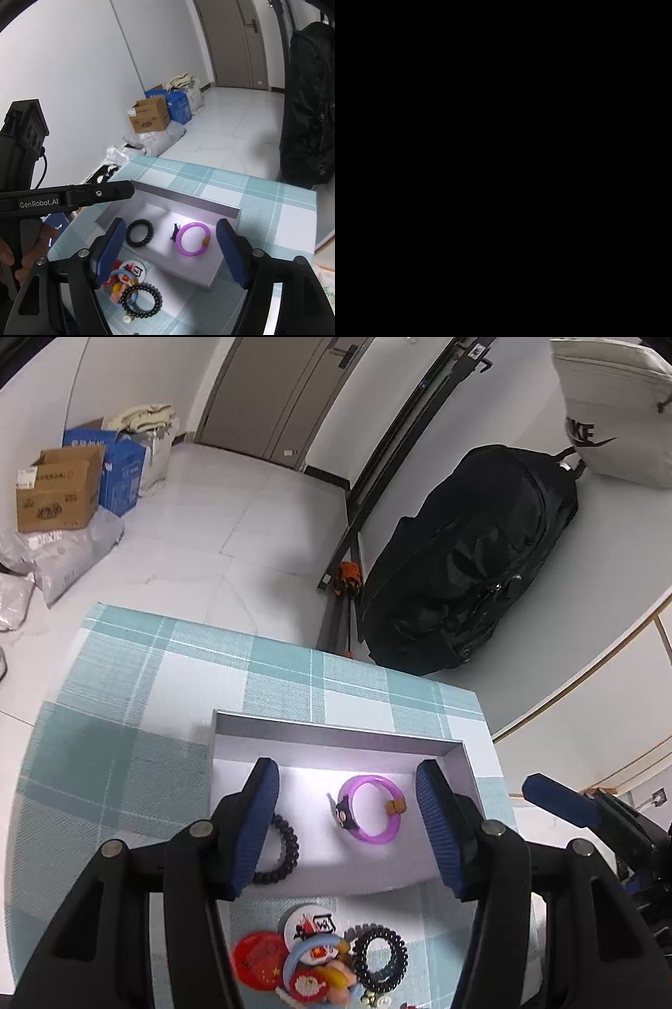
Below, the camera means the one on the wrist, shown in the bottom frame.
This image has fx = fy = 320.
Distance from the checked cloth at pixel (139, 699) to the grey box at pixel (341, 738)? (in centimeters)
That's roughly 14.9 cm.
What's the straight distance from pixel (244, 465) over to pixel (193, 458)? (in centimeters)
Best guess: 35.2 cm.
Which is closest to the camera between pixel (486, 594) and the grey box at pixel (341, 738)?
The grey box at pixel (341, 738) is nearer the lens.
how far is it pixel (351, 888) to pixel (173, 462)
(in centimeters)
Approximately 208.4 cm.
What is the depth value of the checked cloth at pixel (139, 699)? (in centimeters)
I'd estimate 20.1 cm.
